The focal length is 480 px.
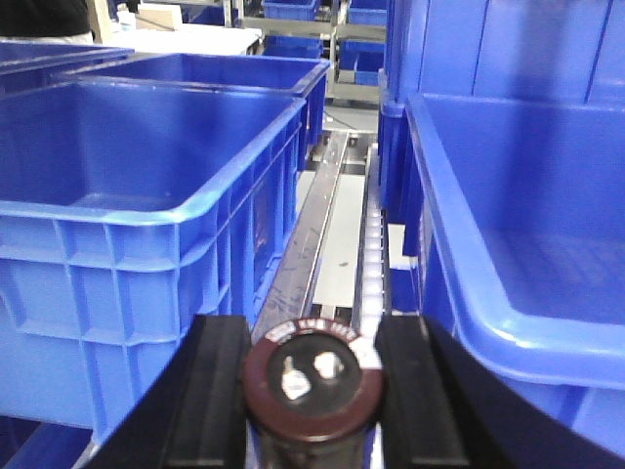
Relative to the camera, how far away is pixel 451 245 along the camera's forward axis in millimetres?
211

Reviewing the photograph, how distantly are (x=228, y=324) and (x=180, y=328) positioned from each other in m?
0.17

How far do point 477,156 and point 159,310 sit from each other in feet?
1.44

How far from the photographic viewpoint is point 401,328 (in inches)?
4.08

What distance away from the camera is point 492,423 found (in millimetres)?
71

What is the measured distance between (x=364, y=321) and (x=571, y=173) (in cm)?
30.9

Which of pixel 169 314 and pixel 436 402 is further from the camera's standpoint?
pixel 169 314

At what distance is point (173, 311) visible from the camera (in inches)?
9.99

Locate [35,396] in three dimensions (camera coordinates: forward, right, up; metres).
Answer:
(0.290, -0.167, -0.106)

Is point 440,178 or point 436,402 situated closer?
point 436,402

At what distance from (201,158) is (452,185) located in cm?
42.7

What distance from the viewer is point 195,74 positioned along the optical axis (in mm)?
996

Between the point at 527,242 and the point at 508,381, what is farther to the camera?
the point at 527,242

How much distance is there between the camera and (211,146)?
62.8cm

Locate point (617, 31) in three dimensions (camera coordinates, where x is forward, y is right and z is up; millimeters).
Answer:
(512, 321, 199)

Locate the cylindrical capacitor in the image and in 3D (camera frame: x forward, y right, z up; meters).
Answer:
(312, 375), at (0.090, 0.000, -0.029)

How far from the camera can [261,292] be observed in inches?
17.48

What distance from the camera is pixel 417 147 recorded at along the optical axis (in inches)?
14.72

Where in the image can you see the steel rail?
(308, 235)
